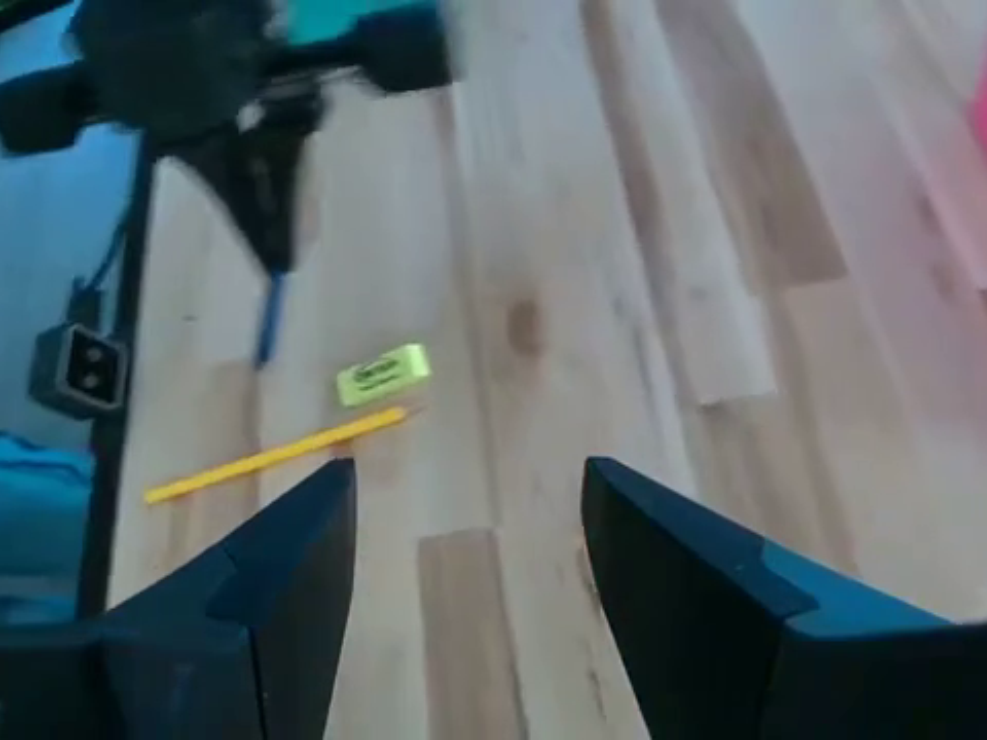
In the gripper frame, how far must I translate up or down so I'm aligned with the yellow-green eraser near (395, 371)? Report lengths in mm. down: 71 millimetres
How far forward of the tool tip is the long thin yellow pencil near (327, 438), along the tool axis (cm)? approx. 22.7 centimetres
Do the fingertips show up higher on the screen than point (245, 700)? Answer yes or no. yes
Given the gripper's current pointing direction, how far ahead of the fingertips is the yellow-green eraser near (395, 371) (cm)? approx. 24.4 centimetres
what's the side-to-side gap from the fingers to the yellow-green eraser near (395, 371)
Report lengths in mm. left: 22 millimetres
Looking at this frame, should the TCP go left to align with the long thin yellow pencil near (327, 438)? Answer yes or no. yes
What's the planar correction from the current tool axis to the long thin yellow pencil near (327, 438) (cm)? left: 5.8 centimetres; down: 10.4 centimetres
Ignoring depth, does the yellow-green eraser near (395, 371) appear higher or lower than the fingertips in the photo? higher
